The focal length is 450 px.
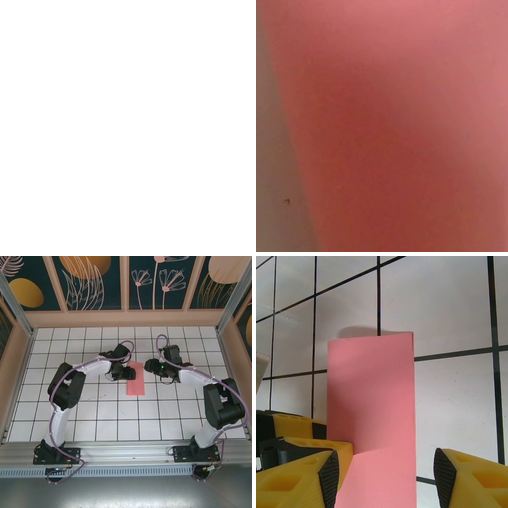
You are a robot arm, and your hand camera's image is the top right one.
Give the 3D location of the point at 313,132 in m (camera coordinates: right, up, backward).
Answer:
(-0.013, -0.001, -0.086)

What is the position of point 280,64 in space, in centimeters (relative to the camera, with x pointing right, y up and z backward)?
(-1.8, 1.1, -8.3)

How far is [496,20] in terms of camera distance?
0.10 m

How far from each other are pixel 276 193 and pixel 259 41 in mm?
28

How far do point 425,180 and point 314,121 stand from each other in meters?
0.03

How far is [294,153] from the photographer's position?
8.6 centimetres

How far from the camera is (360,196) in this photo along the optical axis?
9.0cm

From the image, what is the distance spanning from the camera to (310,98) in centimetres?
8.5

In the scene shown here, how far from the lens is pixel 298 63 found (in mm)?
84

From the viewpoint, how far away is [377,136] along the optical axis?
0.294 feet

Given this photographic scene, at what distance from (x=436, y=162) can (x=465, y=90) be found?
16 mm

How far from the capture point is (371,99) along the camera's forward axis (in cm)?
8.9

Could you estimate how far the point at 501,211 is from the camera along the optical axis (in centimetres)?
10.2

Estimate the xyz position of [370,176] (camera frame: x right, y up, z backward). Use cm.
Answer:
(-0.2, -1.0, -9.0)

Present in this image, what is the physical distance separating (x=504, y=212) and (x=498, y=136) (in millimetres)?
18

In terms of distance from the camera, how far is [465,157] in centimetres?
9.7
